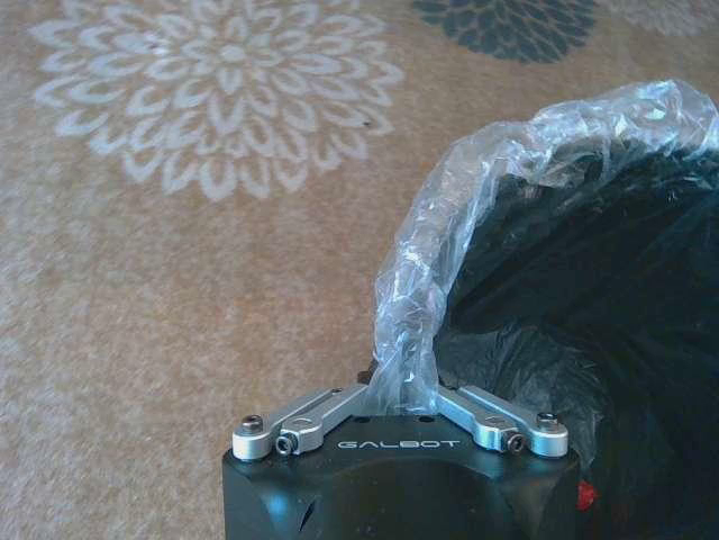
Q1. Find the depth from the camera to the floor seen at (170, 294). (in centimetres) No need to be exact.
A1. The depth is 45 centimetres.

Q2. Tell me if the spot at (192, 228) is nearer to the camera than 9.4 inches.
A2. No

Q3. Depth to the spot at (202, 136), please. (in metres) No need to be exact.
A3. 0.52 metres, roughly.

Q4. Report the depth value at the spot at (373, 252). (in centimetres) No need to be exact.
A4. It's 51 centimetres away.

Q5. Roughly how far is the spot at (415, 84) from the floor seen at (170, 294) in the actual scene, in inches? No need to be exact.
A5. They're about 17 inches apart.

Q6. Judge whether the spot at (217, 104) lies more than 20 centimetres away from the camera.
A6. Yes

